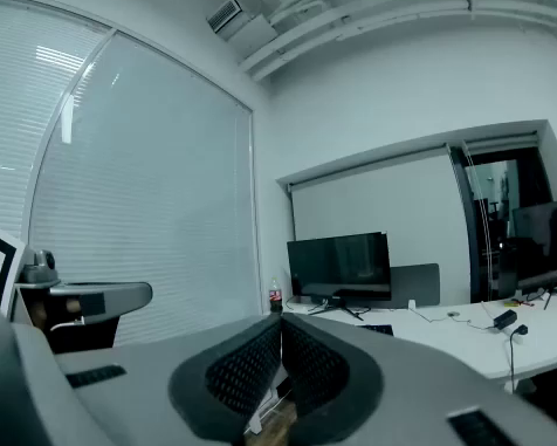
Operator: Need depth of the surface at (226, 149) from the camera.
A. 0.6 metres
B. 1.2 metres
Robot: B
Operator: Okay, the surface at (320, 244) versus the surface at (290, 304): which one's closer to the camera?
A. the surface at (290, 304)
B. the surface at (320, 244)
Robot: B
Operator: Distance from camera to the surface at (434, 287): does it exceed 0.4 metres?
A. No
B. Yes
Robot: B
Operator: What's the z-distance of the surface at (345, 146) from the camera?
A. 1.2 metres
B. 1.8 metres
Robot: A
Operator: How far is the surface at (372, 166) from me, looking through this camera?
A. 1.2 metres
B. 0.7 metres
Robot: A
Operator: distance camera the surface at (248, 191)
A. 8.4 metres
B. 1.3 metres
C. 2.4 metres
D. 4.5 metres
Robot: B
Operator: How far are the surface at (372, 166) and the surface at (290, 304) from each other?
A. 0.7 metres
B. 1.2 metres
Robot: B
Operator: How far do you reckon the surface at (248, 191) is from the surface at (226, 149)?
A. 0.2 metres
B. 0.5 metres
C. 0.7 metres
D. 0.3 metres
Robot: D
